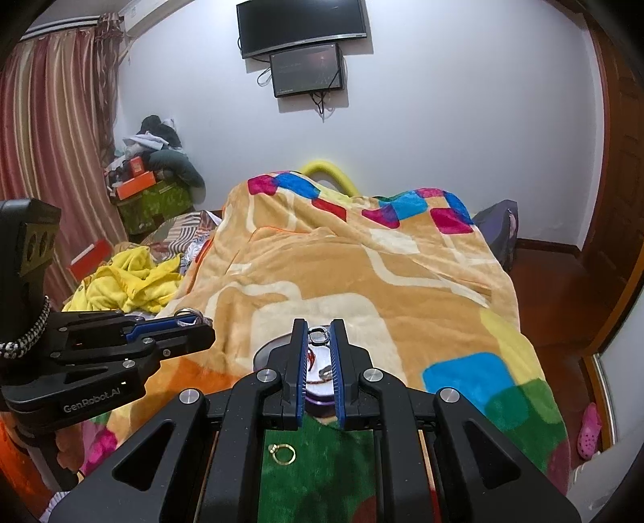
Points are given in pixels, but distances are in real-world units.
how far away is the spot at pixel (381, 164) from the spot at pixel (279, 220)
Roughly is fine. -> Approximately 96 centimetres
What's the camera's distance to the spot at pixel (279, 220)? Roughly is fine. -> Approximately 62 centimetres
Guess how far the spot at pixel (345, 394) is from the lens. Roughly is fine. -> Approximately 7 centimetres
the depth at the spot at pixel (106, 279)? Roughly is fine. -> Approximately 50 centimetres
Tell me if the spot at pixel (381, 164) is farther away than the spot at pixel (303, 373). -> Yes
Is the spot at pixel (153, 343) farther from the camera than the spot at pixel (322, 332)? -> No
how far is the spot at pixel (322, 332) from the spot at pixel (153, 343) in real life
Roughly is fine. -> Approximately 18 centimetres
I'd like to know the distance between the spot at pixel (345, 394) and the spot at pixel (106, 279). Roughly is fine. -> Approximately 71 centimetres
